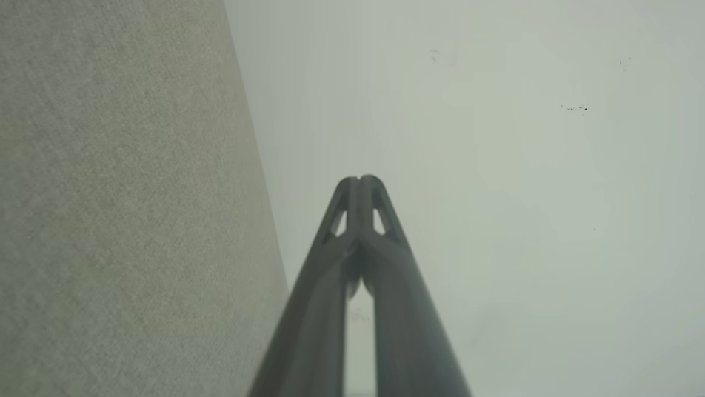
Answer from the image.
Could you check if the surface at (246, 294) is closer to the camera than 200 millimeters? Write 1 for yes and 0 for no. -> 0
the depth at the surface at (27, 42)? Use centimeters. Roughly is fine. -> Estimated at 13 centimeters.
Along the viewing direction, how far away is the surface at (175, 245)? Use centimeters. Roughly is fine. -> I'd estimate 24 centimeters.
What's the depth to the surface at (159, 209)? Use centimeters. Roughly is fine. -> Close to 22 centimeters.
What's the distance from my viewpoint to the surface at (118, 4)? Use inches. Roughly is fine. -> The camera is 7 inches from the surface at (118, 4).
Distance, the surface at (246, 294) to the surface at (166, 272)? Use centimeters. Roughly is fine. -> roughly 14 centimeters
